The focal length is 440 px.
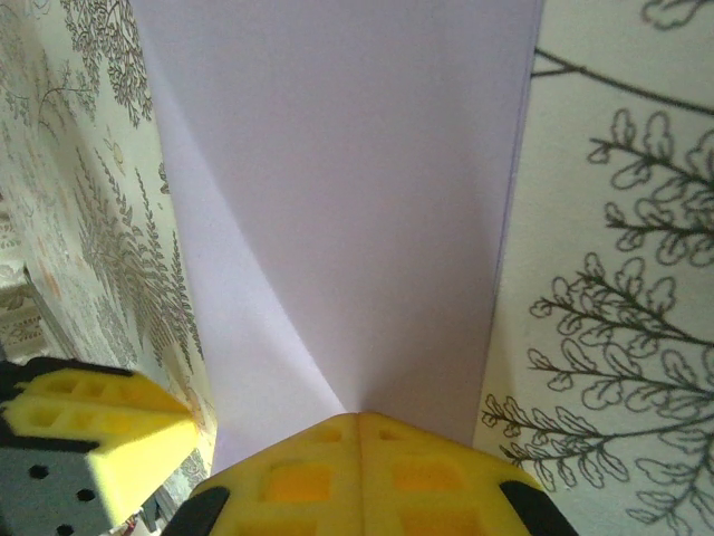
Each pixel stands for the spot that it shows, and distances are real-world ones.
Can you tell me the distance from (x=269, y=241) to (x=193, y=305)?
6.2 cm

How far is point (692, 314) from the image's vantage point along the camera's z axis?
0.144 ft

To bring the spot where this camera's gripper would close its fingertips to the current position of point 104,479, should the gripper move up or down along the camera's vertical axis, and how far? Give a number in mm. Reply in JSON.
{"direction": "down", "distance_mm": 38}

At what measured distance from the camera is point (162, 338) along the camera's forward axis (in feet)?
0.61

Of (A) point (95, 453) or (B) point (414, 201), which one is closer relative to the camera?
(B) point (414, 201)

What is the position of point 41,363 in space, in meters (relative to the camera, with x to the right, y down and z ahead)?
(-0.131, 0.039, 0.178)

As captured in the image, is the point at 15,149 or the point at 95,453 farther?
the point at 15,149

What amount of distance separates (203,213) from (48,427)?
0.354 ft

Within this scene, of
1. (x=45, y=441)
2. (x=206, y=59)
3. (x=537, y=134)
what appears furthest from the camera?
(x=45, y=441)

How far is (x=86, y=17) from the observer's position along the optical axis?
0.14 metres

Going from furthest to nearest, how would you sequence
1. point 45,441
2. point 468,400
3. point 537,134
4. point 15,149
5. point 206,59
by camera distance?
point 15,149 → point 45,441 → point 206,59 → point 468,400 → point 537,134

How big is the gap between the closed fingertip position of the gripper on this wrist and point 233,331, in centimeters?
5.1

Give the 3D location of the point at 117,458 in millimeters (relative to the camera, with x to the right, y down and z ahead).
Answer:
(-85, 66, 150)

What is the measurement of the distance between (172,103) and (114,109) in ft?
0.17

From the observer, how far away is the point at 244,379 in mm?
128

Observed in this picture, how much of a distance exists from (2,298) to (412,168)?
720mm

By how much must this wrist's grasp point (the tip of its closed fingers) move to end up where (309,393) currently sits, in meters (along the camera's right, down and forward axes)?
(-0.013, -0.006, 0.011)

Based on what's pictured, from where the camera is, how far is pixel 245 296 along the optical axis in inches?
4.38

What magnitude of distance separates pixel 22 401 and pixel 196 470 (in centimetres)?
9.1

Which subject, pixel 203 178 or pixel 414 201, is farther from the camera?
pixel 203 178

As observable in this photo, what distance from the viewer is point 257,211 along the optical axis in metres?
0.10

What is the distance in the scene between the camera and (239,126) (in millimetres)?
90

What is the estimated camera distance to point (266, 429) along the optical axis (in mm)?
129

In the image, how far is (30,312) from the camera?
2.009 ft

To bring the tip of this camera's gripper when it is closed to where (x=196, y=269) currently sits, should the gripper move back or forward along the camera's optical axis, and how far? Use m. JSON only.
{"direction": "forward", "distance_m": 0.036}

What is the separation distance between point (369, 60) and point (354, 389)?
62 millimetres

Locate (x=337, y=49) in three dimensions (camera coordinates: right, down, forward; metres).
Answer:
(-0.003, -0.033, 0.065)
